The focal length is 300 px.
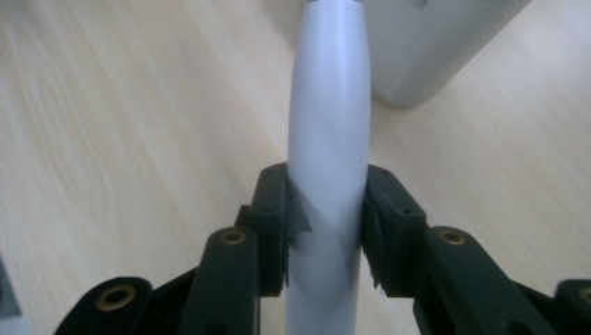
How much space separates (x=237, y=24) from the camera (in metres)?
0.248

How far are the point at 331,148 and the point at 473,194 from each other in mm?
189

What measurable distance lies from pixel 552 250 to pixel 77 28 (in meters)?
0.400

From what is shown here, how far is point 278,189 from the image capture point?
85mm

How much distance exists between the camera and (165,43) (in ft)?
0.787

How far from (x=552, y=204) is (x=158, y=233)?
290mm

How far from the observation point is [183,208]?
0.209 m

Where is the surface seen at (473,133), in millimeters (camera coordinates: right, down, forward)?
(142, -28, 239)

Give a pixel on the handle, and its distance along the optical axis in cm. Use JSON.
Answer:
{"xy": [328, 140], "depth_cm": 8.6}

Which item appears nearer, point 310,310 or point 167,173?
point 310,310

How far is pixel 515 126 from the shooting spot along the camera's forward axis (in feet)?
0.797

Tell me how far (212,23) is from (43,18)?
0.433 ft

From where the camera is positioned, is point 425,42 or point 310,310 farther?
point 425,42

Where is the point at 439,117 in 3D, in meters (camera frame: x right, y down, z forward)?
(0.116, -0.040, 0.240)

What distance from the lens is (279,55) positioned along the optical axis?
244 mm

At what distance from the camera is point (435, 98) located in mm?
245

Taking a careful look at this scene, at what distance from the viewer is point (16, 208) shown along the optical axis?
0.662 feet

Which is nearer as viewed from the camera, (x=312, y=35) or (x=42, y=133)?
(x=312, y=35)
